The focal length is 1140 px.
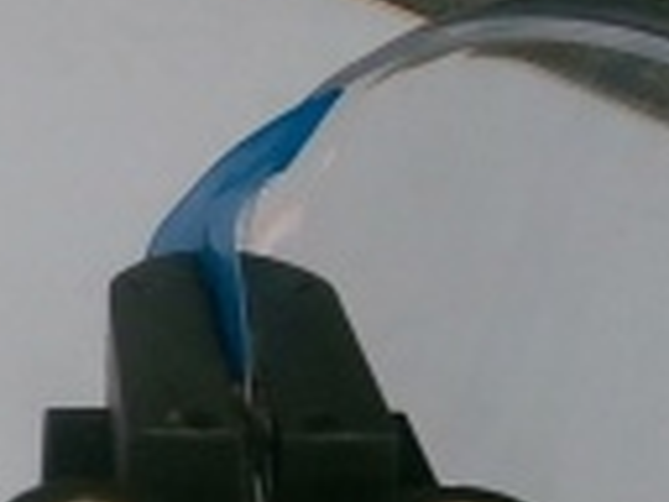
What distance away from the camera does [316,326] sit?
103 mm

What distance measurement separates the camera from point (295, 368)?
0.311ft

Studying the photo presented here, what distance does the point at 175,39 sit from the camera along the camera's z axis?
0.344 metres

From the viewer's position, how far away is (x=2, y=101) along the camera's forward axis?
30.9 centimetres

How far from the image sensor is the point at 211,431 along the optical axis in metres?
0.085

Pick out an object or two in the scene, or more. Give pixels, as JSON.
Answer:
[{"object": "blue strip", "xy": [237, 196]}]

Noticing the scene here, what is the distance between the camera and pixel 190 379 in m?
0.093

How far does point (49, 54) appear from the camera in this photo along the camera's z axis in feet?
1.062
